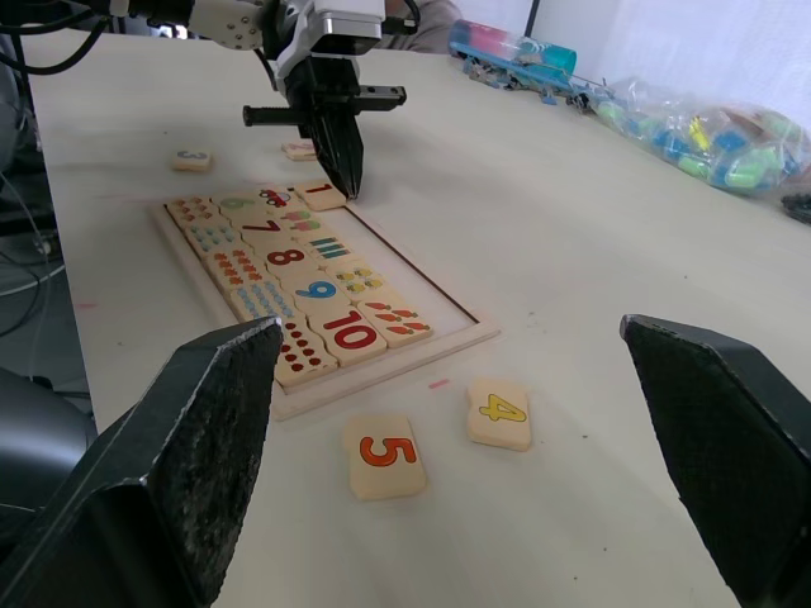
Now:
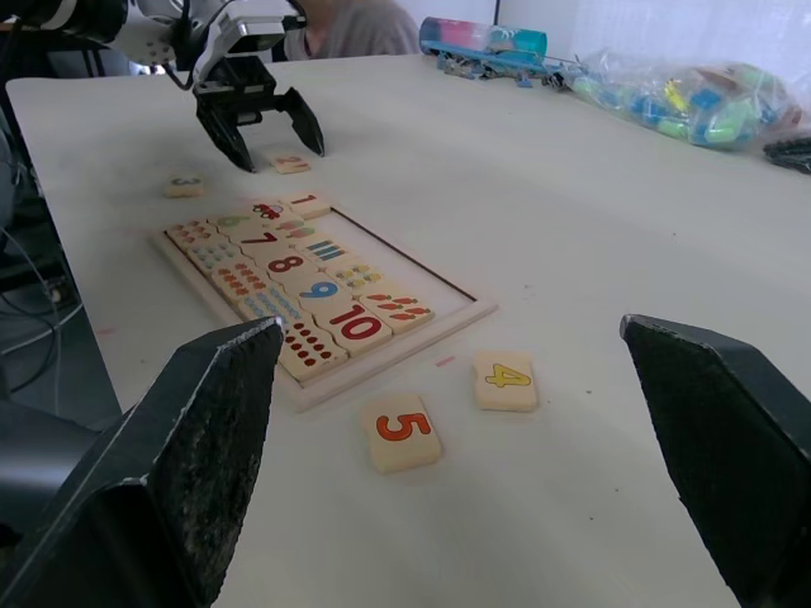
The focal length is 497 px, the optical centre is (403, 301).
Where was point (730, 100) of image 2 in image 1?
[754, 146]
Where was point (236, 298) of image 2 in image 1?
[229, 287]
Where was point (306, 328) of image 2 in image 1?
[297, 329]
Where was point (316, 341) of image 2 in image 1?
[306, 345]
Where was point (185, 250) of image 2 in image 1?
[183, 228]
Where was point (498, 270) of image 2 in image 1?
[504, 292]
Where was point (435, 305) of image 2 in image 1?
[435, 322]
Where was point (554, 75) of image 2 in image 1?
[580, 95]
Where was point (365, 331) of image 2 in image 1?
[359, 340]
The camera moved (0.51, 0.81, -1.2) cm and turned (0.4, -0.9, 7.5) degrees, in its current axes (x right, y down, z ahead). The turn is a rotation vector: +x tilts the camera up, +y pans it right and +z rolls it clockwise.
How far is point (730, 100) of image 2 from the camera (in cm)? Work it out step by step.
Match in image 1: (754, 146)
Lens distortion: too large to triangulate
Depth by eye ≈ 52.8 cm
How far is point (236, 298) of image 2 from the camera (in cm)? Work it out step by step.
Match in image 1: (229, 287)
Lens distortion: small
Without the rotation = (229, 287) rotated by (-0.4, 0.9, -7.5) degrees = (238, 313)
Parallax in y = 313 − 298 = 15 px
Pixels from centre = 313 − 301 = 12 px
Depth = (focal length × move down − pixels from centre × move ahead) / parallax = (497 × 0.81 − 12 × (-1.2)) / 15 = (402.57 − (-14.4)) / 15 = 416.97 / 15 = 27.8 cm
